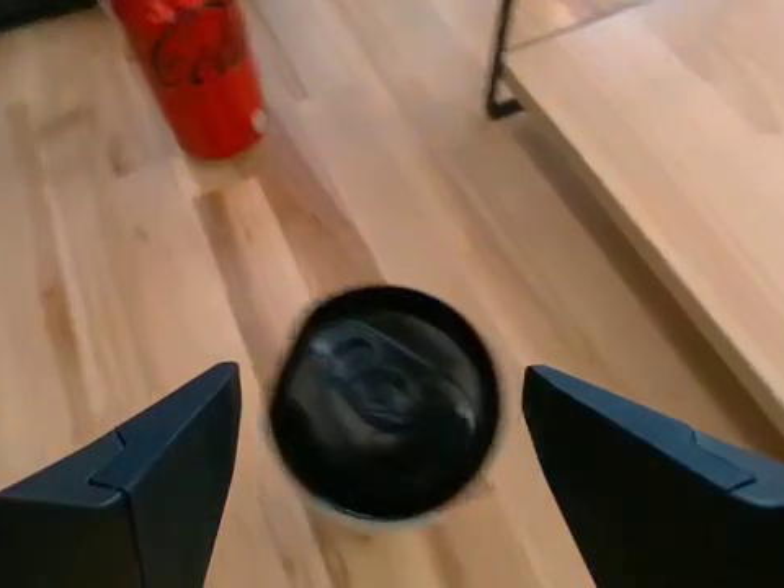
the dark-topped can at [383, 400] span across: 4.9 cm
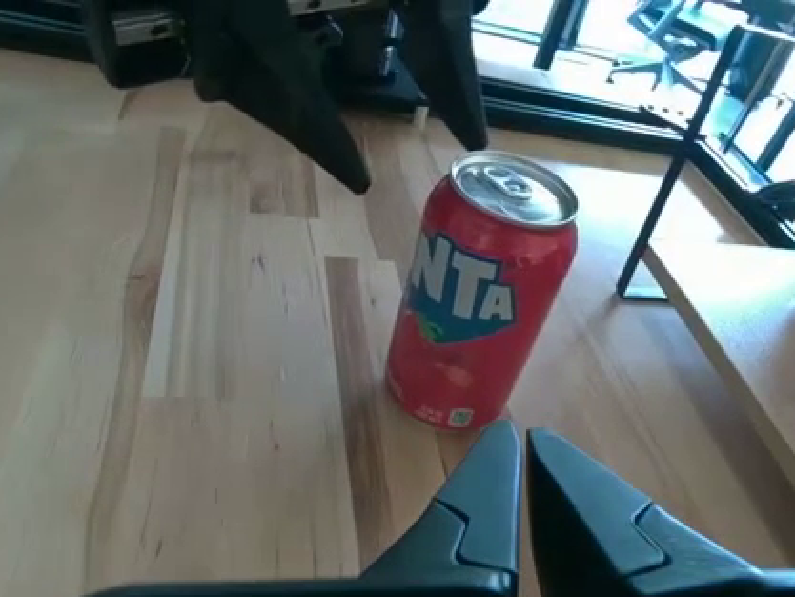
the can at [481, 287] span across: 6.2 cm
